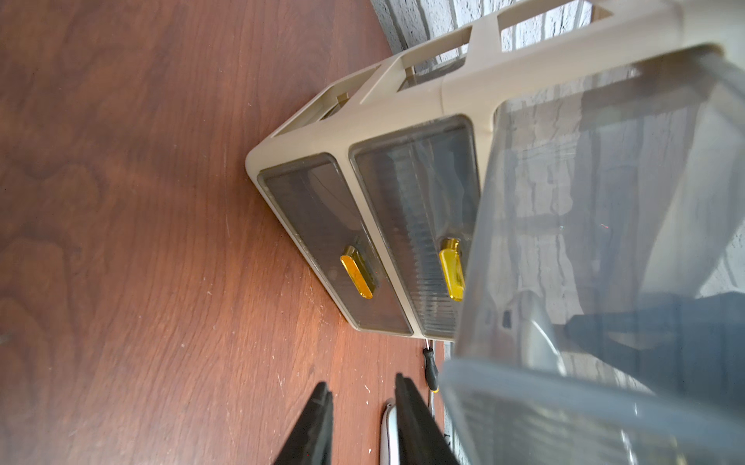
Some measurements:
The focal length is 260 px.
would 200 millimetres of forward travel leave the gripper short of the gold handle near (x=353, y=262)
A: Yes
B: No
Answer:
B: No
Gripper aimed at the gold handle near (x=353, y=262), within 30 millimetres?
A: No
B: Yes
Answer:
B: Yes
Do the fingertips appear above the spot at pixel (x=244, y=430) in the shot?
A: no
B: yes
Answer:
B: yes
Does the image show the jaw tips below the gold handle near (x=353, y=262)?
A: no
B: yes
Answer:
B: yes
